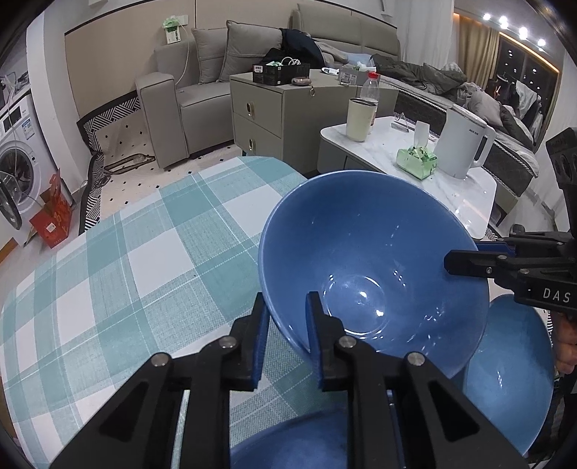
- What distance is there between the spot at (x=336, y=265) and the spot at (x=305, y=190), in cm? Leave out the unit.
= 7.3
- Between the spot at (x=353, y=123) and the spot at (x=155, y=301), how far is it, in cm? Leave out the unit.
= 67.2
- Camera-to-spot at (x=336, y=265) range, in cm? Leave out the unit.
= 19.3
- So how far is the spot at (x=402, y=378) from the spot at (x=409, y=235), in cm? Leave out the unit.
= 15.0
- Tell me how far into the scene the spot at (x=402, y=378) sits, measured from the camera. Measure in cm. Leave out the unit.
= 6.1
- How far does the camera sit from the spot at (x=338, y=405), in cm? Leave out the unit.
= 15.1
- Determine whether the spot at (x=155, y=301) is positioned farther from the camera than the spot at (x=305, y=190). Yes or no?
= yes
